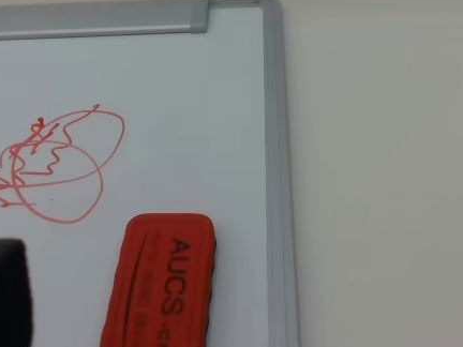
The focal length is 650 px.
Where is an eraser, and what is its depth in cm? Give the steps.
Position in the image: (158, 284)
Edges: (114, 280), (210, 290)
Size in pixels = √((210 − 114)² + (290 − 280)²) = 97 px
Actual size ≈ 5.8 cm
Depth = focal length × actual size / size in pixels = 650 × 5.8 / 97 = 38.9 cm
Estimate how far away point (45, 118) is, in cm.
51.9
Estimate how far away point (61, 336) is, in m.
0.390
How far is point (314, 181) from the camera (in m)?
0.460
